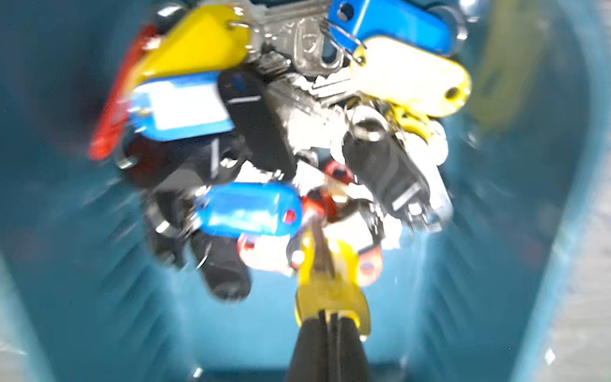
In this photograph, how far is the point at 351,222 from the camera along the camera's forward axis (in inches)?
5.82

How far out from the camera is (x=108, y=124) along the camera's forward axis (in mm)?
120

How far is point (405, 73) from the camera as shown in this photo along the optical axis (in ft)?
0.39

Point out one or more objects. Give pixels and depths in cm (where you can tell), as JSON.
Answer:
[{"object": "keys", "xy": [289, 119], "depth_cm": 13.1}, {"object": "yellow tag", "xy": [330, 286]}]

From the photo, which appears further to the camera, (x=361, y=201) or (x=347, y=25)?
(x=361, y=201)

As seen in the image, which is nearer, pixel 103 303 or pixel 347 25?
pixel 347 25

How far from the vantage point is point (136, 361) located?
173 mm

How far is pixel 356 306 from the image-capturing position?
0.10 metres

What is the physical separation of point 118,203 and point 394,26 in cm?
12.8

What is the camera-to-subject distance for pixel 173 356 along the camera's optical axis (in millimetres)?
200

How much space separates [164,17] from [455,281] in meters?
0.16

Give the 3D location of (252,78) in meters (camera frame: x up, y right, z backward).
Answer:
(0.036, -0.017, -0.111)

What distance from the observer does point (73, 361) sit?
0.14 meters

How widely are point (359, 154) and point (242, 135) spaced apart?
0.05 meters

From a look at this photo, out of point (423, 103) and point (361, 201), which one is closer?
point (423, 103)

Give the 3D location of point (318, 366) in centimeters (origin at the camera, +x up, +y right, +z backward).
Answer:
(-3.5, 0.3, -7.7)

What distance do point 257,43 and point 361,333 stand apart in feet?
0.31

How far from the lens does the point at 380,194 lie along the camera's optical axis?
0.454ft
